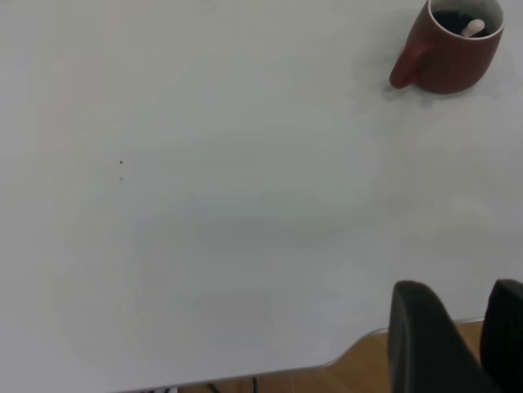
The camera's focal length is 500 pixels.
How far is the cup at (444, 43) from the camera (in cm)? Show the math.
Real span ≈ 8.8 cm
Opposite edges: (412, 28), (490, 64)
Span in the image = √((490 - 412)² + (64 - 28)²) = 86 px
Distance = focal length · real span / span in the image = 500 · 8.8 / 86 = 51.2 cm
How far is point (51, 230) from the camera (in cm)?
49.8
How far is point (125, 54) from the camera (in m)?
0.597
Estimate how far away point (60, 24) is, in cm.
61.9
